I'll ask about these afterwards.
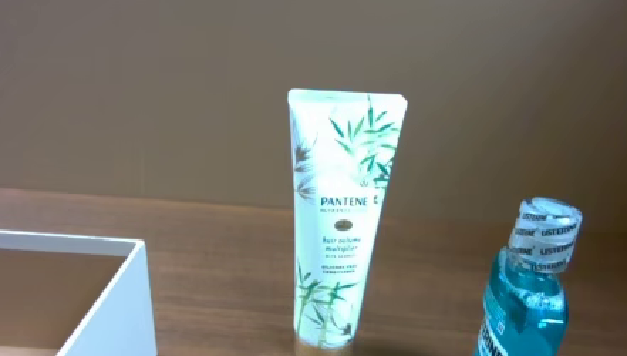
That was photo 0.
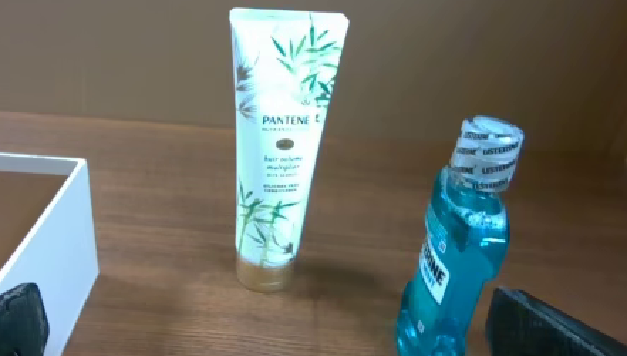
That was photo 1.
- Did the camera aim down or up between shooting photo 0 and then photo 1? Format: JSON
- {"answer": "down"}
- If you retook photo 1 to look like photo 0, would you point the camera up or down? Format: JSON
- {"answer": "up"}
